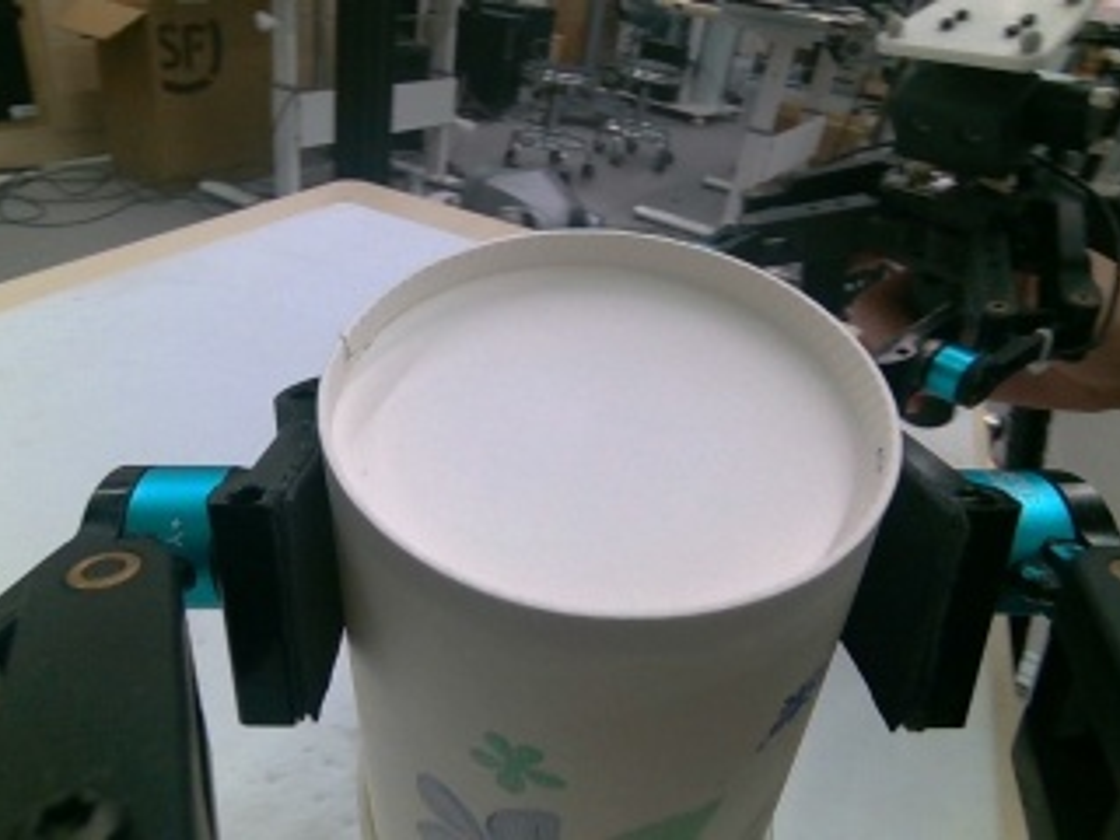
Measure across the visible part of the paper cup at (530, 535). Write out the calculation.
True size ≈ 5.4 cm
Endpoints: (337, 535), (869, 535)
Size in the image = 869 - 337 = 532 px
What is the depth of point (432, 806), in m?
0.091
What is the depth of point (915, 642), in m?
0.083
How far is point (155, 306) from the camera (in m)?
0.444
